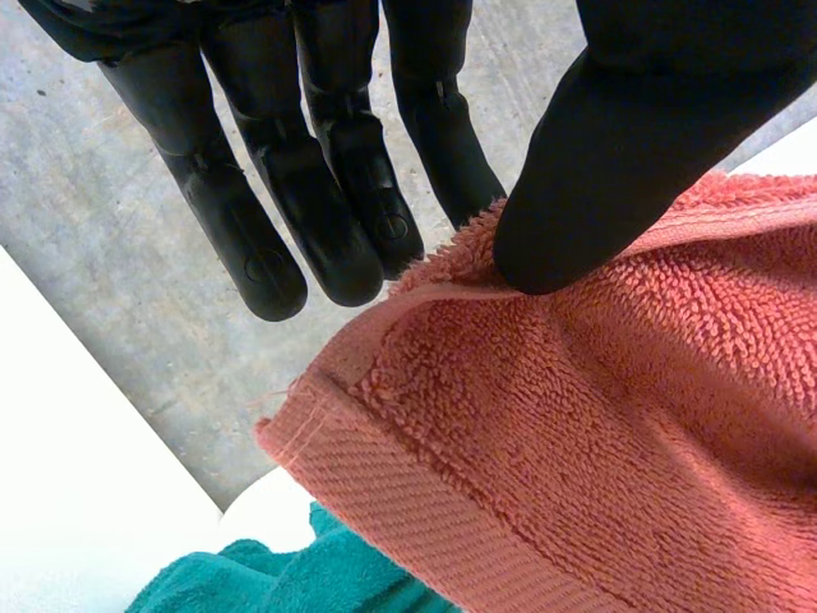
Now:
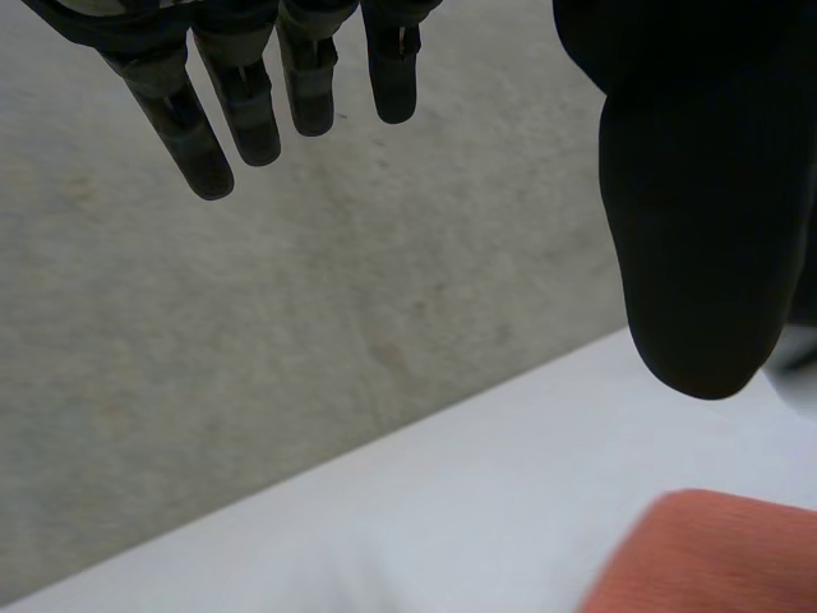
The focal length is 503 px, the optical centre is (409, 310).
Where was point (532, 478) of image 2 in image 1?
out of view
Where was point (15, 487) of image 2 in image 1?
[269, 357]
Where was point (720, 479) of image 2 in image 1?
out of view
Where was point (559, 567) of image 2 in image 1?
out of view
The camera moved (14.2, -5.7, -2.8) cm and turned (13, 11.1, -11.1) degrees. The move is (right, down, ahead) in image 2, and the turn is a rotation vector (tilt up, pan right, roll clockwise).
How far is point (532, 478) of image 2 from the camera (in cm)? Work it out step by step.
Match in image 1: out of view, so can't triangulate
Estimated depth ~ 44.3 cm
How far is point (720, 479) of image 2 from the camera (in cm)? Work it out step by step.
Match in image 1: out of view, so can't triangulate
Estimated depth ~ 35.7 cm
